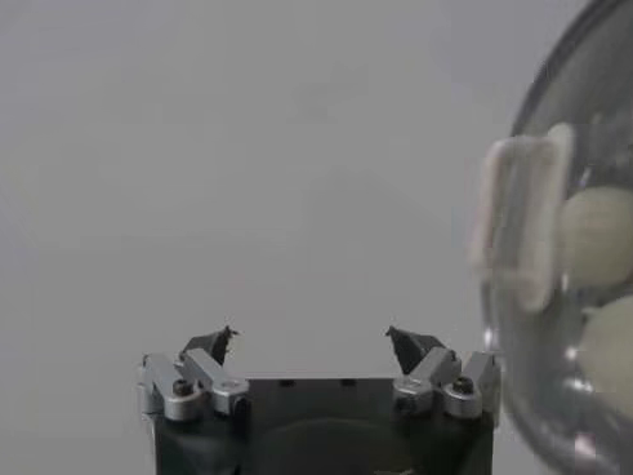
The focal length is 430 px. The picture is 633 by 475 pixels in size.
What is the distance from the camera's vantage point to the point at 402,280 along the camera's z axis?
2.138 feet

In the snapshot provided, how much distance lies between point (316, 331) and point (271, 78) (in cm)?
37.6

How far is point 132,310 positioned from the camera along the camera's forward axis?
0.639 metres

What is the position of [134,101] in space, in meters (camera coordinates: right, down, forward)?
(-0.270, -0.202, 0.610)

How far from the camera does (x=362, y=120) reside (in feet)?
2.057

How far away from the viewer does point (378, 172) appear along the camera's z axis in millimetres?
639

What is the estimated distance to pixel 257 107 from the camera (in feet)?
1.983

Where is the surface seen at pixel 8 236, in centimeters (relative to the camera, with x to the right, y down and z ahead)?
(-48.5, -0.1, 63.0)

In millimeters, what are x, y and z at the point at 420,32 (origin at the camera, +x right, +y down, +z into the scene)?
(148, -292, 616)

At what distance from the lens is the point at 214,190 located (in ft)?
2.058

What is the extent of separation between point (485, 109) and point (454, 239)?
191mm

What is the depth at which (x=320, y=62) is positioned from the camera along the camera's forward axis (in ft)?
2.016

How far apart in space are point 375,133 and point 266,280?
273 mm

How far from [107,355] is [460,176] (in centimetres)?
60.1

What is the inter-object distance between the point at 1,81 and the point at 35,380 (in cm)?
46.0

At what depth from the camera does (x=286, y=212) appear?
2.119 ft

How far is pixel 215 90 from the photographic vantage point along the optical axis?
59.6 centimetres

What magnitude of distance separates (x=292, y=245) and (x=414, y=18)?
14.52 inches
